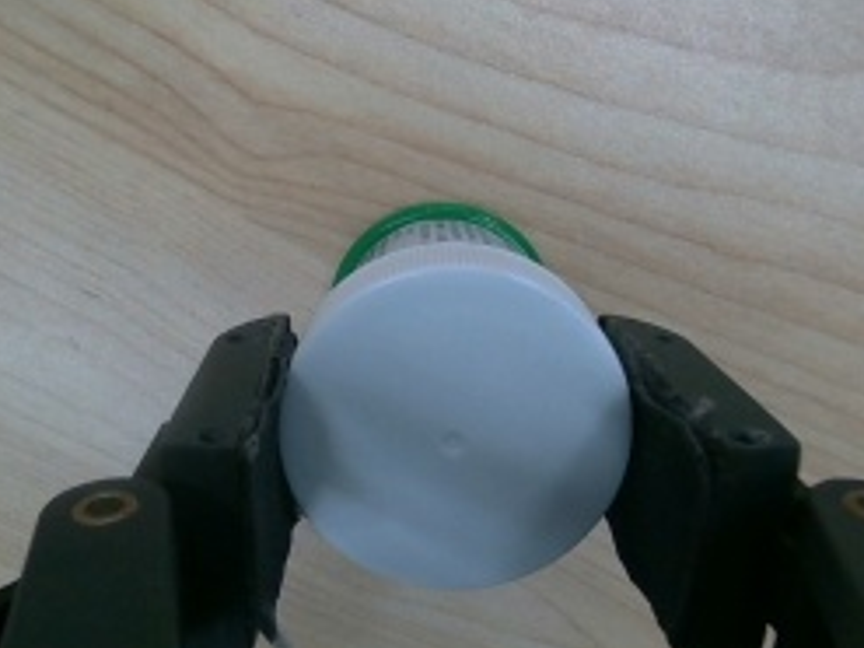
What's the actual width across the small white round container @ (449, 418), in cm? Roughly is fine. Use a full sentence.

To fit around the small white round container @ (449, 418), the fingers should spread 4 cm.

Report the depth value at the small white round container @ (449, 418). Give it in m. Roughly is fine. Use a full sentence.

In this image, the depth of the small white round container @ (449, 418) is roughly 0.07 m.

